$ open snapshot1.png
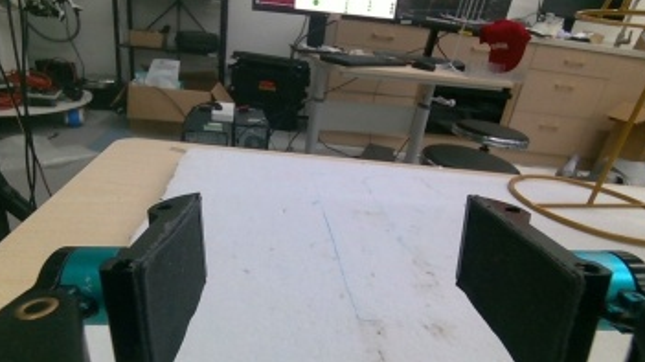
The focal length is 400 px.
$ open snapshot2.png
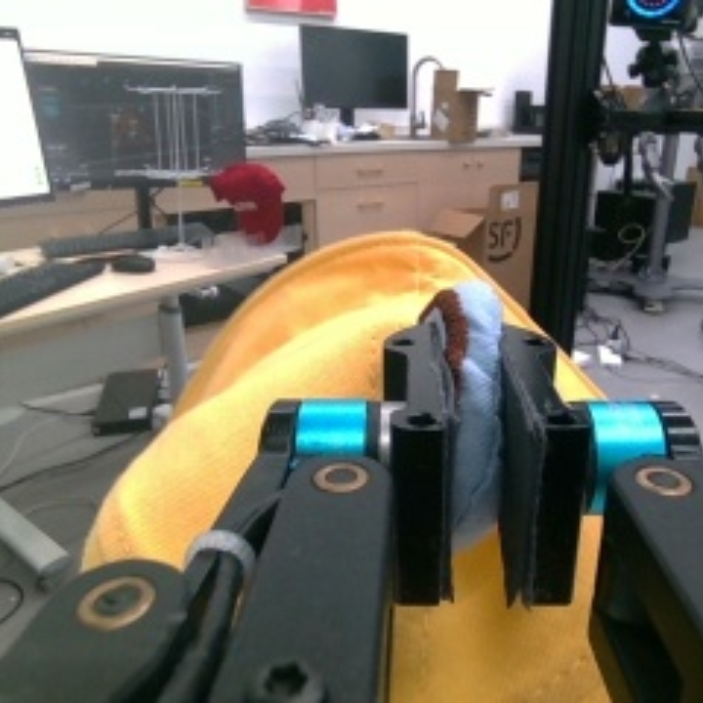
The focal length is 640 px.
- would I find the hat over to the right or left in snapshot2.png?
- Left.
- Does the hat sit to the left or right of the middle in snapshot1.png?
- Right.
